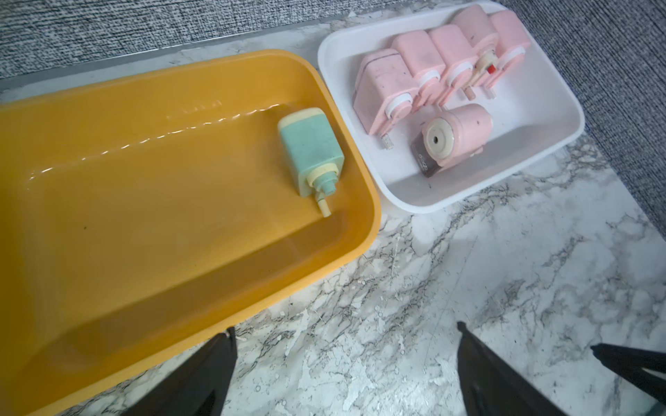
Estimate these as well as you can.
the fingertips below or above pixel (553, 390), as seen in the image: above
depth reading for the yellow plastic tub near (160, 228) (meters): 0.26
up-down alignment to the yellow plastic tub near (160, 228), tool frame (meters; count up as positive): -0.04
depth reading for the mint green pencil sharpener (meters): 0.23
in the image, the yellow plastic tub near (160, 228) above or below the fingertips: above
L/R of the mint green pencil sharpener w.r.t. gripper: left
